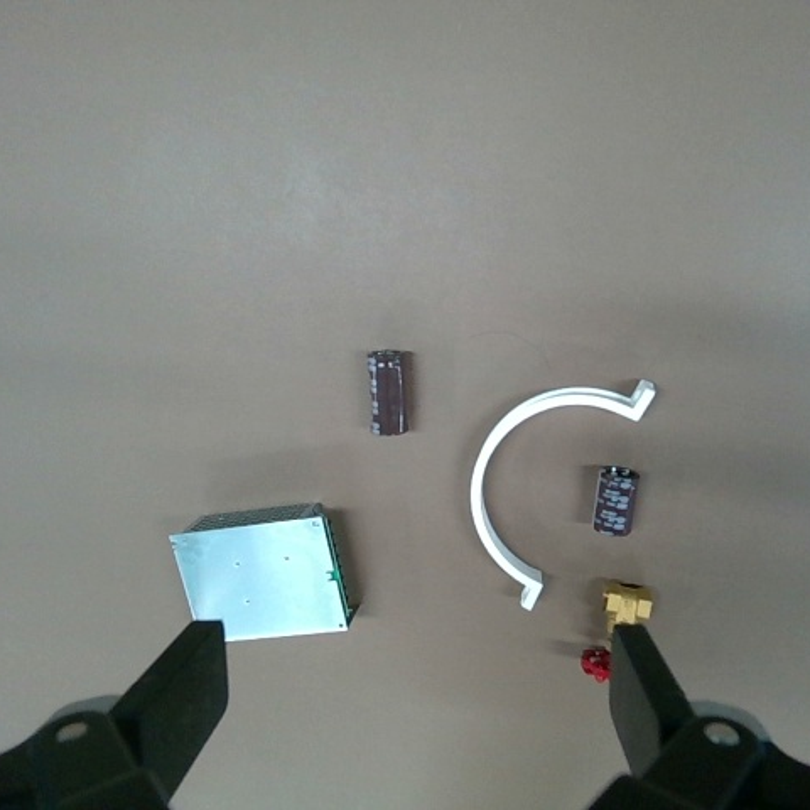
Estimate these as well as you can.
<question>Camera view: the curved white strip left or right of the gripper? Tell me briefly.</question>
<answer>From what I can see, right.</answer>
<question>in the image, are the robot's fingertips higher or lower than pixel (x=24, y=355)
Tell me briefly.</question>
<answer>The robot's fingertips are lower in the image.</answer>
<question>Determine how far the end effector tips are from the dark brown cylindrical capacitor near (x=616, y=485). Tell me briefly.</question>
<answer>roughly 34.0 cm</answer>
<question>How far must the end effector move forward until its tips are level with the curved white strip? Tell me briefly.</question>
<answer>Roughly 31.6 cm.</answer>
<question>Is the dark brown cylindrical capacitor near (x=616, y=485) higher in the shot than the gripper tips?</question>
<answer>Yes.</answer>
